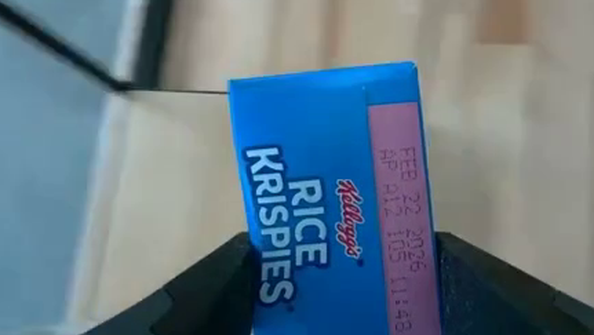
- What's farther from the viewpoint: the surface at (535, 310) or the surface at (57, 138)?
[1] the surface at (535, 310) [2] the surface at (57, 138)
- [2]
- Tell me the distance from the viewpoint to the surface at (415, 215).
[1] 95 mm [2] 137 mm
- [1]
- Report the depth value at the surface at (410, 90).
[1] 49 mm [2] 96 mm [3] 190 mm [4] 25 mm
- [2]
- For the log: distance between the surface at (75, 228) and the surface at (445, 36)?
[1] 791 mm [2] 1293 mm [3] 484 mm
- [2]
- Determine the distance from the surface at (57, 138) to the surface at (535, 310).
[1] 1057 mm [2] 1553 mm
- [2]
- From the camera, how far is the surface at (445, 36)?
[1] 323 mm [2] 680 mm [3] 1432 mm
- [1]
